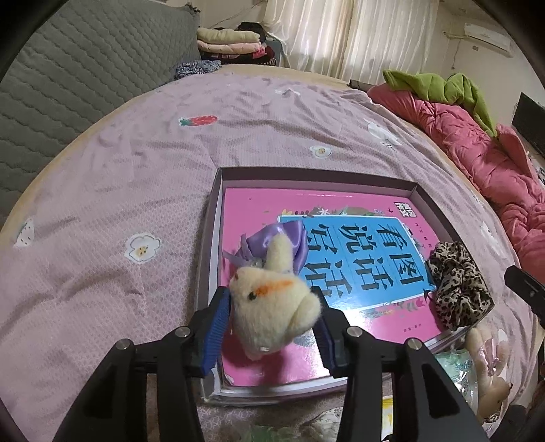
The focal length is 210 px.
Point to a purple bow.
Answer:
(265, 242)

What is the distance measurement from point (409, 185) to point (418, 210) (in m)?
0.042

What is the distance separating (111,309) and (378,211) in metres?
0.314

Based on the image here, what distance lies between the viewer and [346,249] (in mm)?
198

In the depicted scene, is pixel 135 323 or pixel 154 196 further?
pixel 154 196

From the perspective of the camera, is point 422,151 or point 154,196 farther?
point 422,151

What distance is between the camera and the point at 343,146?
33.3 cm

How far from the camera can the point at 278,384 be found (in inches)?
4.46

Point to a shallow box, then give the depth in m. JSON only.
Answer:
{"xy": [317, 173], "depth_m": 0.245}

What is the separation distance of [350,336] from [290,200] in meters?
0.187

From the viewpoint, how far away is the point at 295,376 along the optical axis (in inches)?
4.65

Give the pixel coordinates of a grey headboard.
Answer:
[68,75]

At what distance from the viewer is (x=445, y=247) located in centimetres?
18.7

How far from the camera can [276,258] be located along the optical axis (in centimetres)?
12.3

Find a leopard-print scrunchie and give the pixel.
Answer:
(458, 287)

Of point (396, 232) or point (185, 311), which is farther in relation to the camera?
point (396, 232)

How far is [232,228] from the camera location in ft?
0.662

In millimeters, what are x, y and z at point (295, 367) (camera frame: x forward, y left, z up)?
(123, -17, -88)

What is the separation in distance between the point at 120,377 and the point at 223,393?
6.7cm

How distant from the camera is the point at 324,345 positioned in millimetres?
77

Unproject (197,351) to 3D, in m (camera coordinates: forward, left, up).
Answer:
(0.067, 0.027, -0.043)
